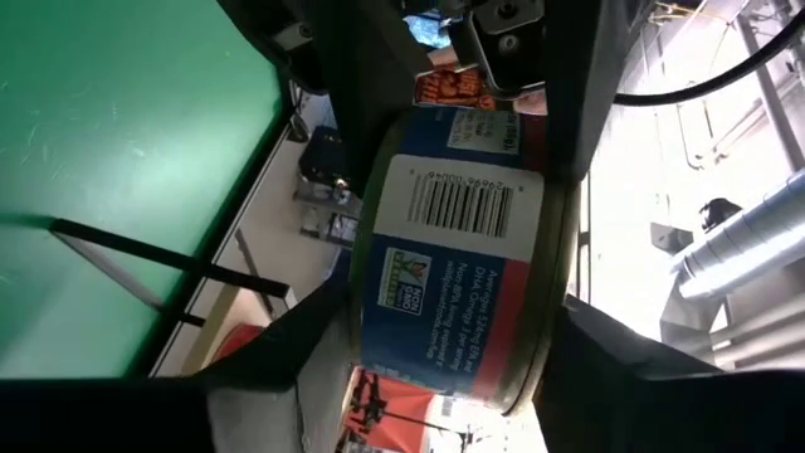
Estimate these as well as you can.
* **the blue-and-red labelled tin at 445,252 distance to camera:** 8.7 centimetres.
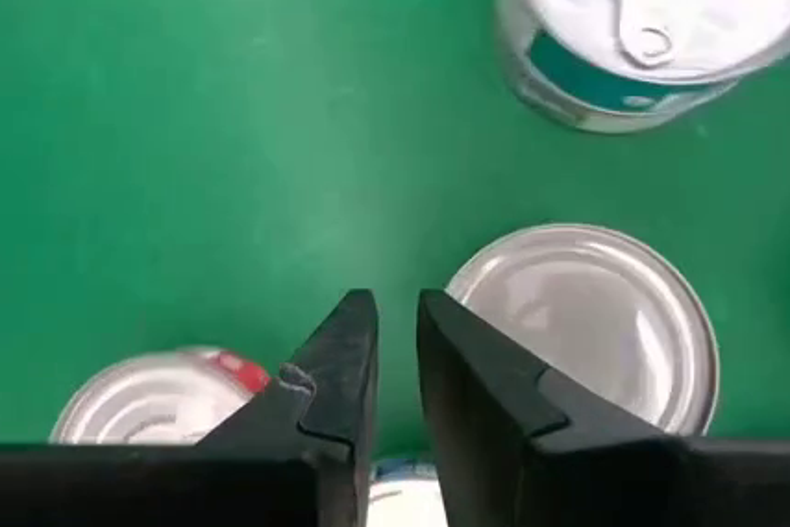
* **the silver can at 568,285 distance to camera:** 21.6 centimetres.
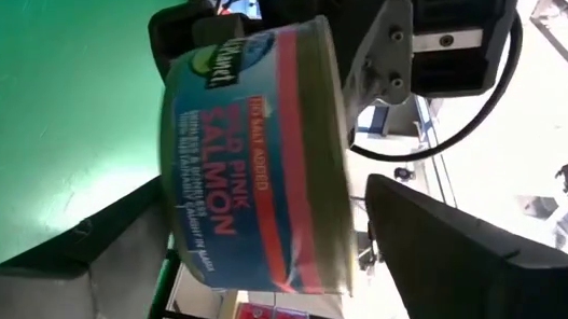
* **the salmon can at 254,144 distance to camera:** 8.4 centimetres.
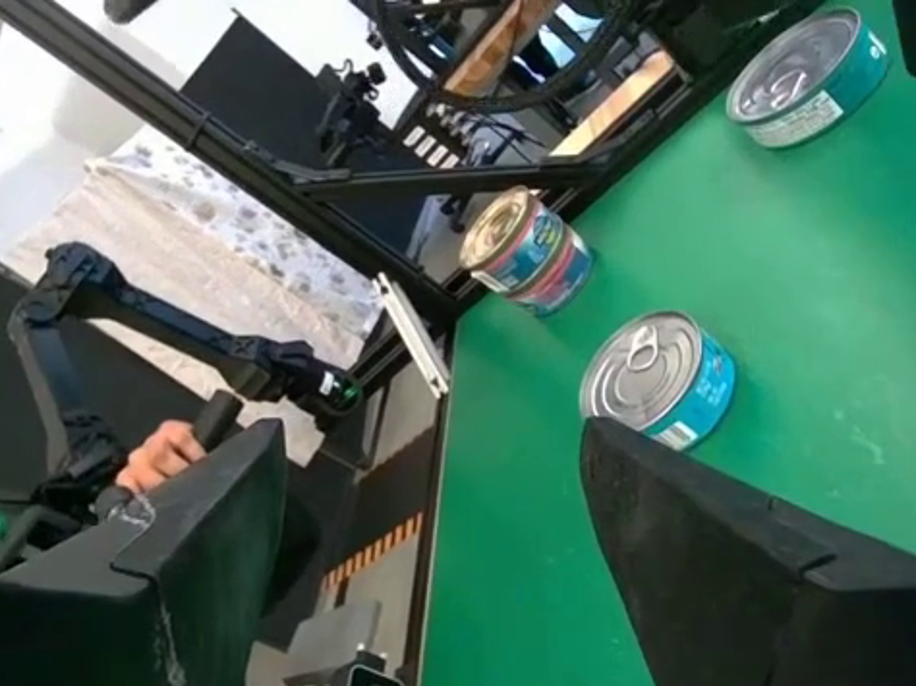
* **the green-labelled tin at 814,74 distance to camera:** 38.3 centimetres.
